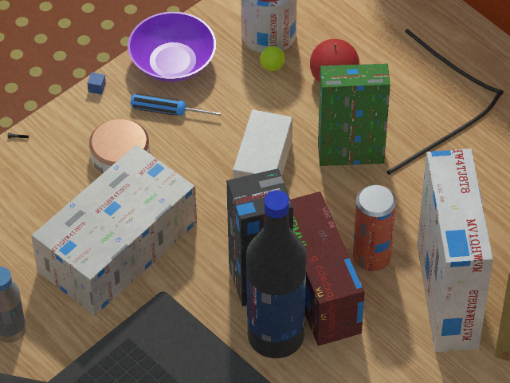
For this photo, is the spot at pixel <86, 8> or the bottle at <276, 283> closer to the camera? bottle at <276, 283>
So how far away from us is the can at <374, 227> in this picture? Report lengths in centimeters. Leave out the unit. 260
How far would I have to move to get from the can at <374, 227> to the spot at pixel <445, 286> in a straight line? Report lengths in centimeters. Leave out the unit. 16
What's the distance between the spot at pixel <143, 373> and the box at <264, 144>? Report lengths in centimeters. Leave out the unit. 38
